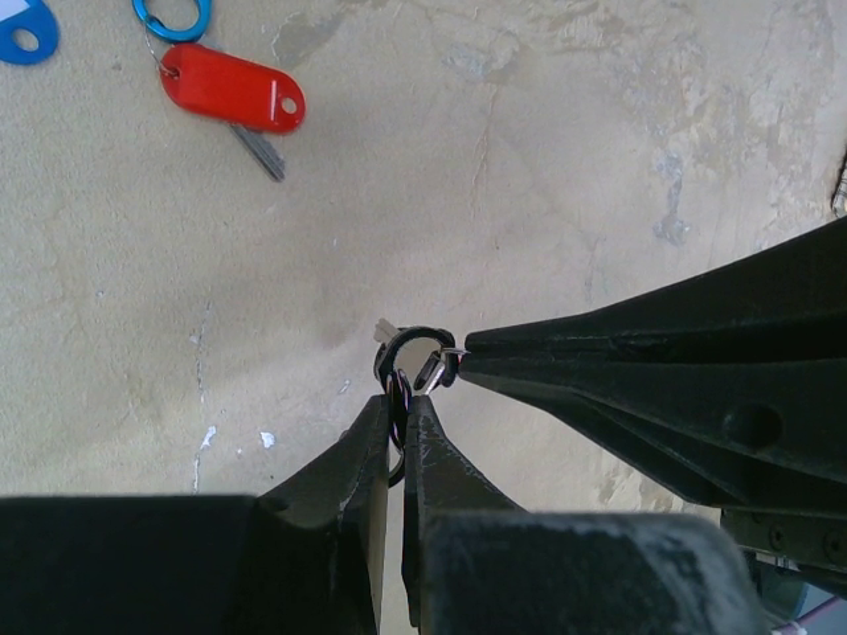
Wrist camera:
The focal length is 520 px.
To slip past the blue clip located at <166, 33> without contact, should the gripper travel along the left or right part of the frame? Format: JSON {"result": "right"}
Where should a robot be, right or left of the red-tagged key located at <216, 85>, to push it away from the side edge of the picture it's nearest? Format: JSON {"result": "left"}
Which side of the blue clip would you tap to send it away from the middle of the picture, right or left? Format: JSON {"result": "right"}
